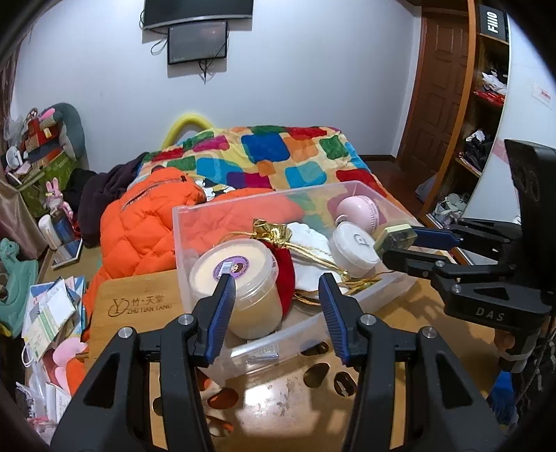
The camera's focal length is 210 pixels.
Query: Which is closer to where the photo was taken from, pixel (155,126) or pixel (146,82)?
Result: Pixel (146,82)
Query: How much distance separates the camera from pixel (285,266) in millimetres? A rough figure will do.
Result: 191 mm
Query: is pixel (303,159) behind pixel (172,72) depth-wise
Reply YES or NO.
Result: NO
